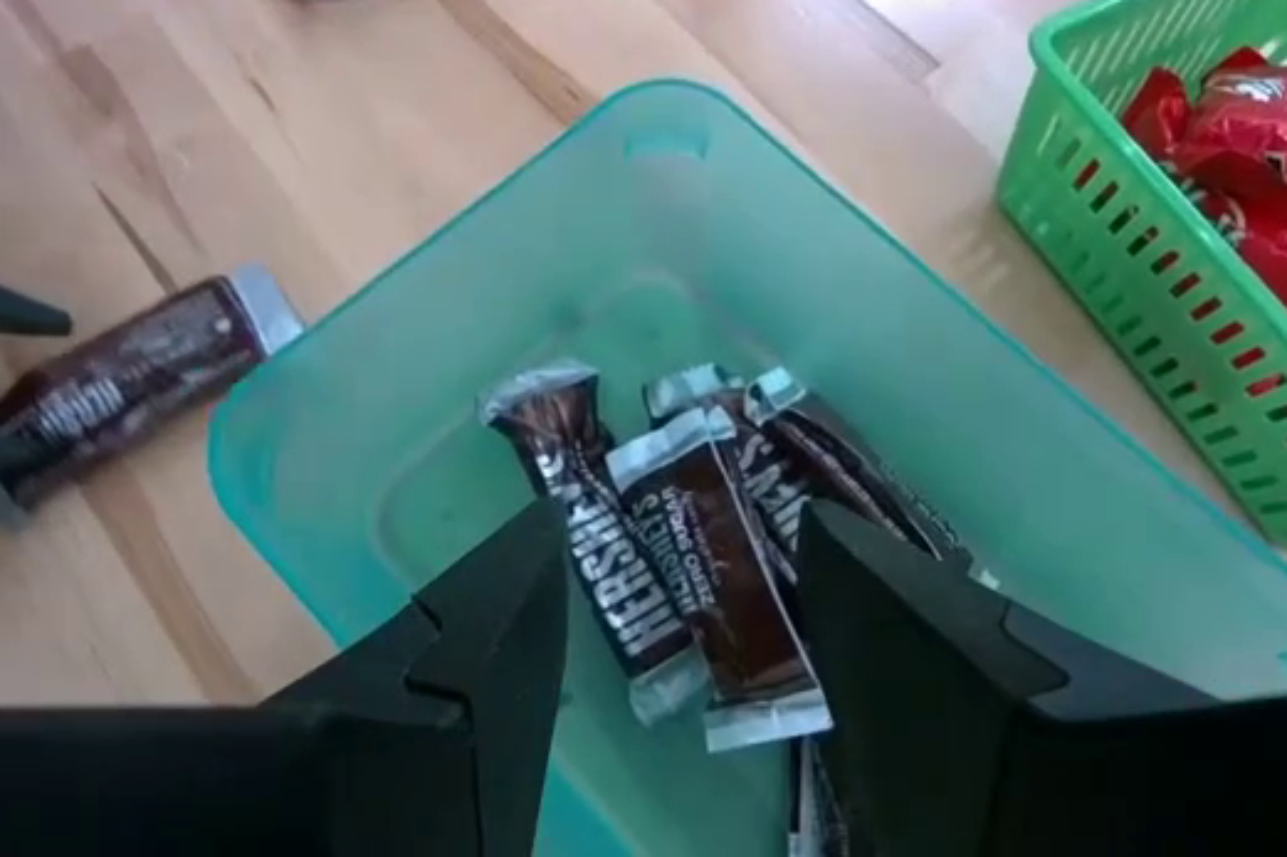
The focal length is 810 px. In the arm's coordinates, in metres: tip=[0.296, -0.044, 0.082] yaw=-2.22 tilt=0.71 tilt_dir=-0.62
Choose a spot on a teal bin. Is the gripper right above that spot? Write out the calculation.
Teal bin: at (337, 413)
Going straight down, the gripper lands at: (685, 606)
Error right in the image ≈ -0.074 m
Error up in the image ≈ 0.037 m
Image right, in the arm's axes = (cos(yaw), sin(yaw)) = (cos(-2.22), sin(-2.22)) = (-0.605, -0.797)
Image up, in the arm's axes = (-sin(yaw), cos(yaw)) = (0.797, -0.605)
Move = error right · image right + error up · image up = -0.074 · (-0.605, -0.797) + 0.037 · (0.797, -0.605) = (0.074, 0.037) m
Goal = tip + move = (0.296, -0.044) + (0.074, 0.037) = (0.370, -0.007) m
Length of the move = √(0.074² + 0.037²) = 0.083 m
Lined up (within 0.02 m)? 0.083 ≥ 0.02, so no
